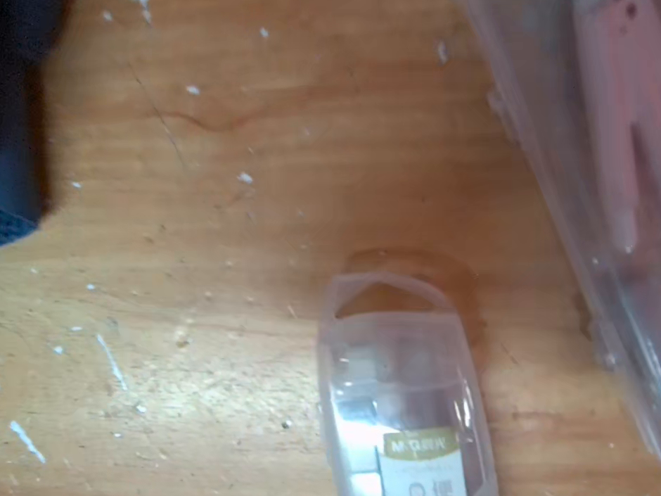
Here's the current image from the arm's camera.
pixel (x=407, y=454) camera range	5 inches
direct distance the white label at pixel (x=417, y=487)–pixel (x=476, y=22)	5 inches
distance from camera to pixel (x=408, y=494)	5 inches
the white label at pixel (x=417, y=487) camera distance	5 inches
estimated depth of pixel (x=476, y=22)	5 inches
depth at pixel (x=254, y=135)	5 inches
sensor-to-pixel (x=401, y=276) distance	5 inches
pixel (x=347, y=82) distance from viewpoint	5 inches
